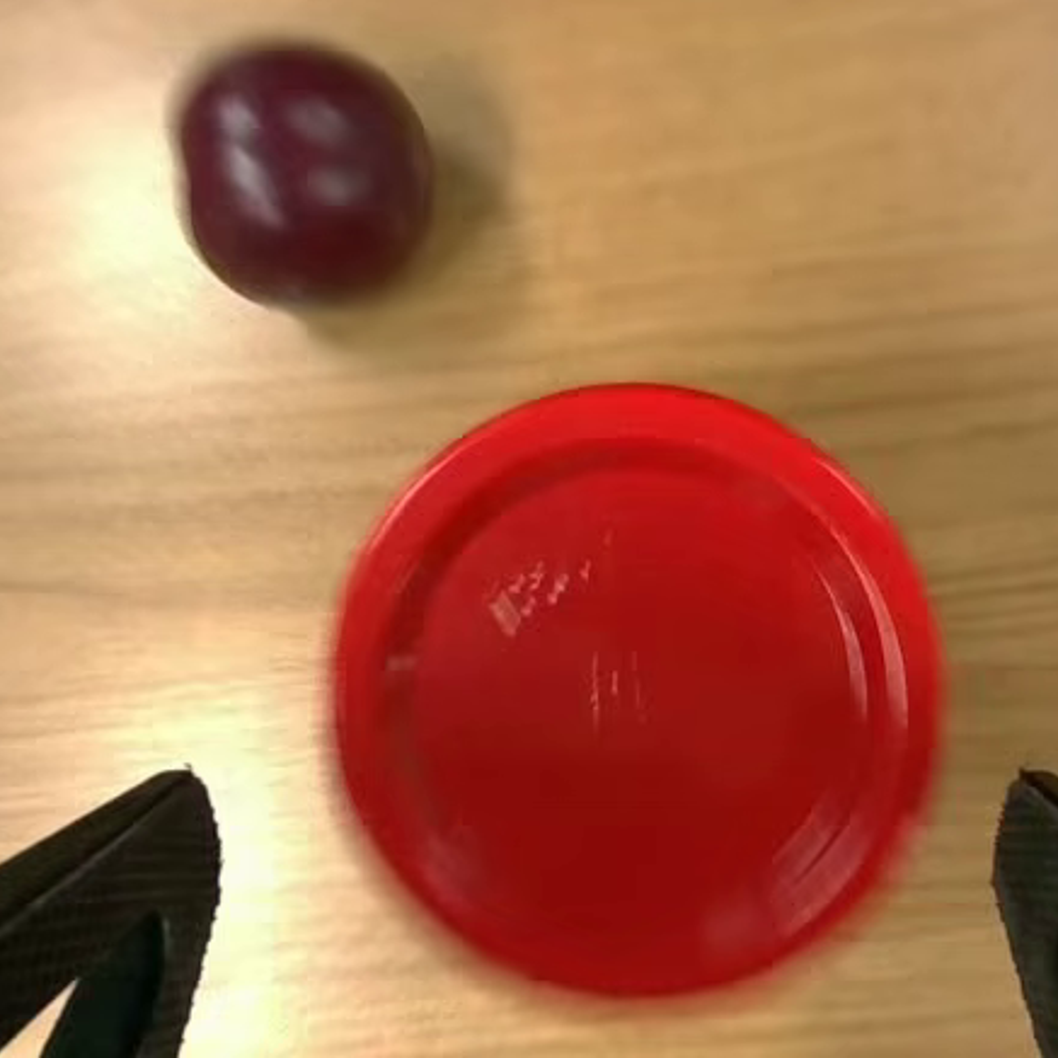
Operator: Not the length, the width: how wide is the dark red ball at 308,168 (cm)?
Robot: 4.7 centimetres
